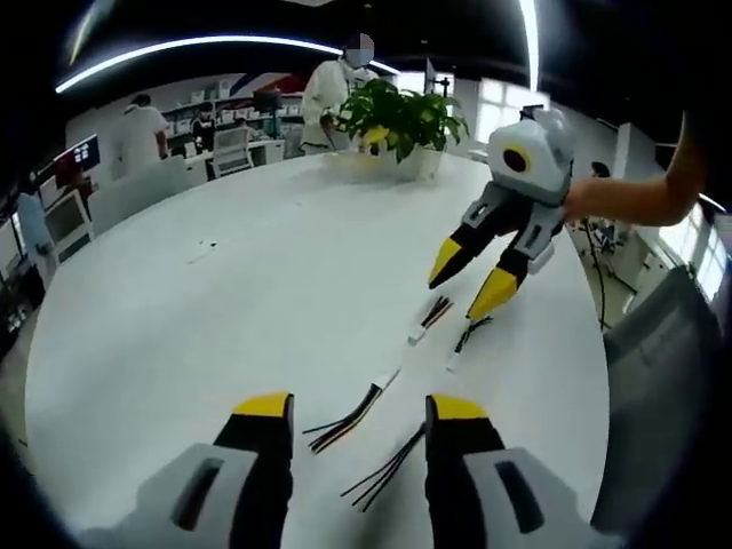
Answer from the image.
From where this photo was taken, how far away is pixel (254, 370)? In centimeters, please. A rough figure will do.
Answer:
~18 cm.
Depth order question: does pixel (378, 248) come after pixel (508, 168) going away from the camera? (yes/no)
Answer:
Yes.
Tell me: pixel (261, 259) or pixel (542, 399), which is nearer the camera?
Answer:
Pixel (542, 399).
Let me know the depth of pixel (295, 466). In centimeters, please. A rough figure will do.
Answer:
~12 cm.
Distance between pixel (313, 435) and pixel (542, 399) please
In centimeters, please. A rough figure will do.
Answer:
~20 cm.
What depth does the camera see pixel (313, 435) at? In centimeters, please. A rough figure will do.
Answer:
~14 cm.
